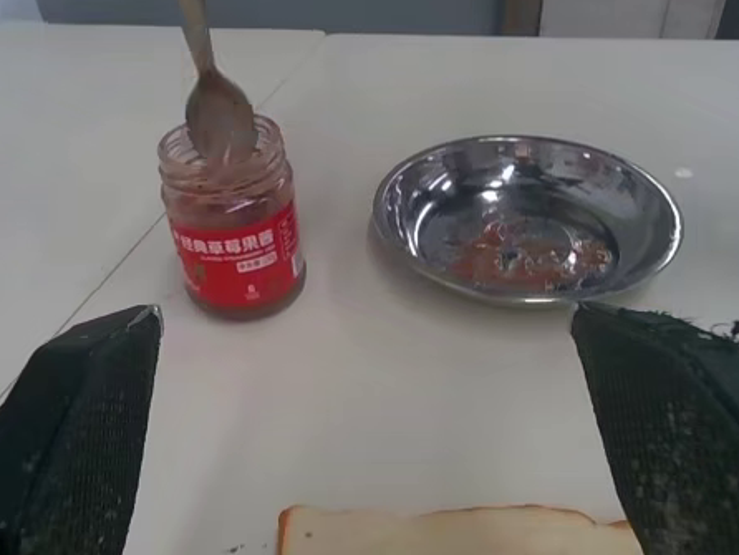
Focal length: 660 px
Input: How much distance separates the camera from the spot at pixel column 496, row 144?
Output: Approx. 15.1 in
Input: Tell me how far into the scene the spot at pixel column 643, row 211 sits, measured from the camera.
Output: Approx. 13.0 in
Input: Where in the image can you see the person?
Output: No person in view
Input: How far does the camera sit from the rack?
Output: Not found
